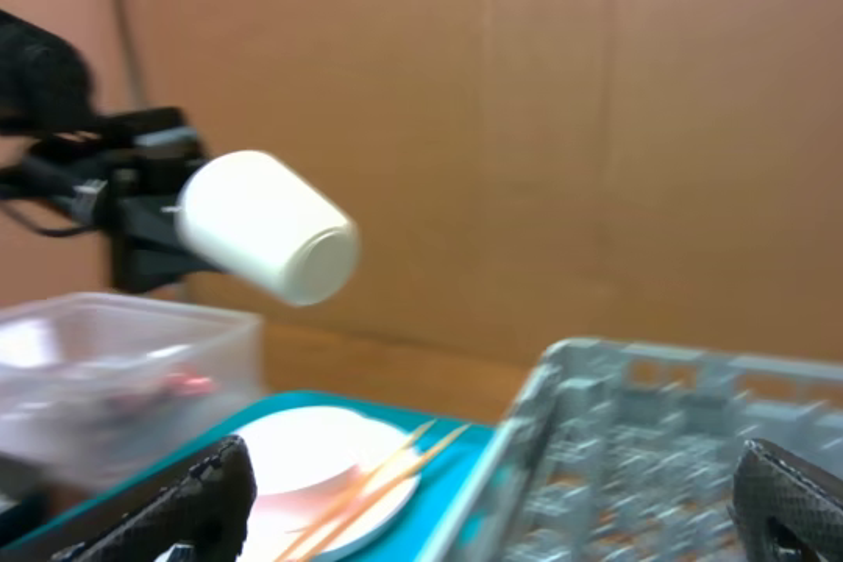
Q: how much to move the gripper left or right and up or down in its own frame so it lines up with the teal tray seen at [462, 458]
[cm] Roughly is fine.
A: Shift 3 centimetres left and 28 centimetres down.
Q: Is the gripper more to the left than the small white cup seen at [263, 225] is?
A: No
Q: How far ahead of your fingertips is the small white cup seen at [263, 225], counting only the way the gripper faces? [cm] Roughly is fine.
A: Around 20 centimetres forward.
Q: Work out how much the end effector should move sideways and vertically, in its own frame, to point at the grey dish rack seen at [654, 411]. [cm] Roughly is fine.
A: It's 15 centimetres right and 25 centimetres down.
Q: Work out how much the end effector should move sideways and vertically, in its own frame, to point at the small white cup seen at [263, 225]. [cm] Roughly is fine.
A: It's 13 centimetres left and 2 centimetres down.
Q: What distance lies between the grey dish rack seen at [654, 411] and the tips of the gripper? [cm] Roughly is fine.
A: 43 centimetres away.
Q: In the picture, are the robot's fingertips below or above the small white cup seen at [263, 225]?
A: In the picture, the robot's fingertips are below the small white cup seen at [263, 225].
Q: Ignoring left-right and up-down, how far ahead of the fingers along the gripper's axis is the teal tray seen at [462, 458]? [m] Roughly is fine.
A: It's 0.29 metres.
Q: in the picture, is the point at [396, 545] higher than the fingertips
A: No.
